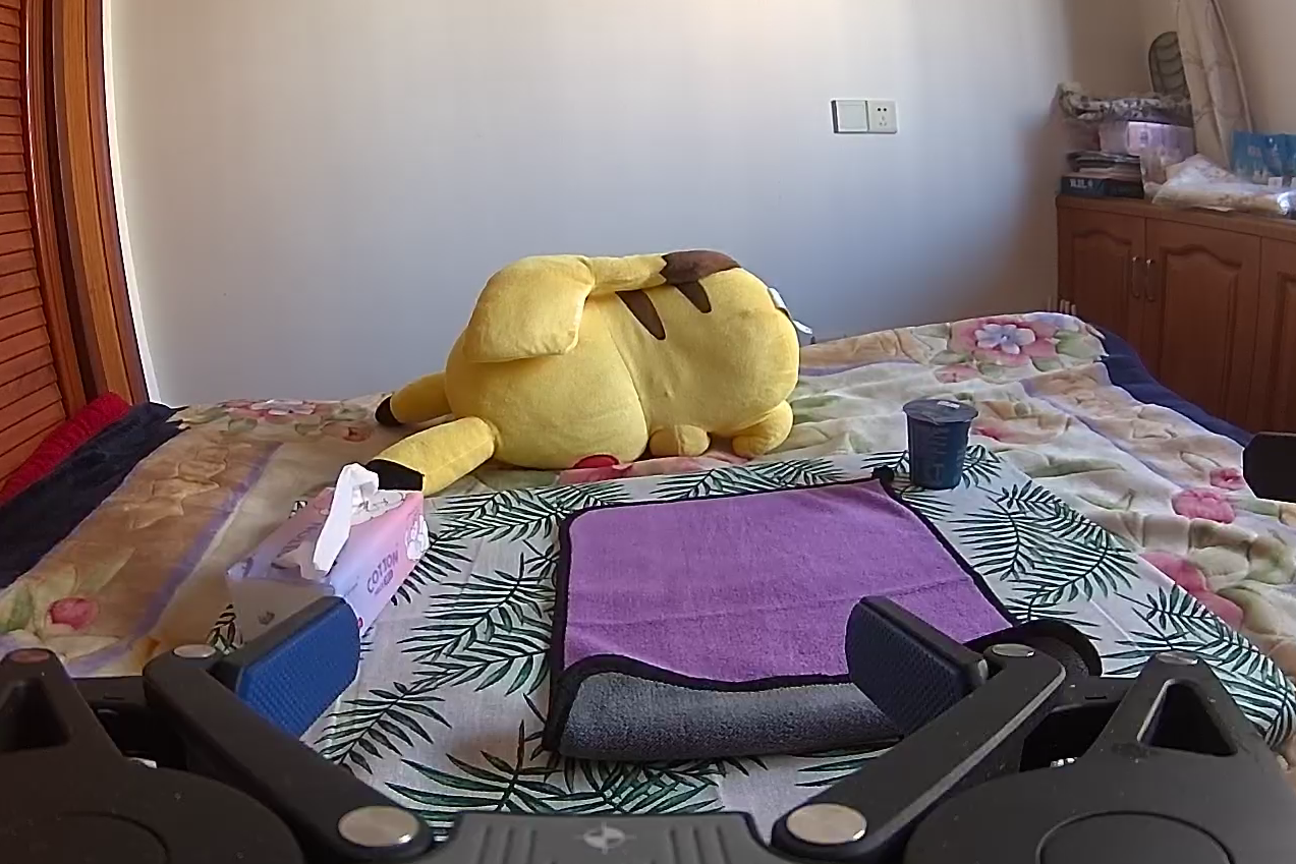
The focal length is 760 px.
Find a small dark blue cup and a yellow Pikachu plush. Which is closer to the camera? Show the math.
Small dark blue cup: at (940, 444), depth ≈ 61.5 cm
Yellow Pikachu plush: at (612, 365), depth ≈ 78.8 cm
Depths: 61.5 < 78.8
Answer: small dark blue cup
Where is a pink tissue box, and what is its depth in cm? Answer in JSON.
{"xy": [357, 554], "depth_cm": 47.9}
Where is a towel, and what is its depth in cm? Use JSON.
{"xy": [754, 574], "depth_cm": 51.4}
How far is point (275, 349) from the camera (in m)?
1.82
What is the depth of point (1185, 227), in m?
1.26
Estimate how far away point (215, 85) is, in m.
1.59
